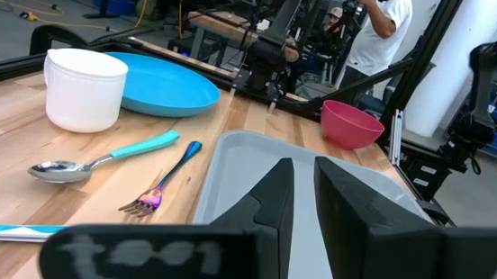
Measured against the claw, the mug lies left.
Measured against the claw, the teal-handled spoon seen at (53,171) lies left.
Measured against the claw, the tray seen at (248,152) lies left.
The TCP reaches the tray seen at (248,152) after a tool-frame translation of 2.6 inches to the left, 6.5 inches down and 13.7 inches forward.
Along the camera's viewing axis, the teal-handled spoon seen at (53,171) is 11.2 inches out.
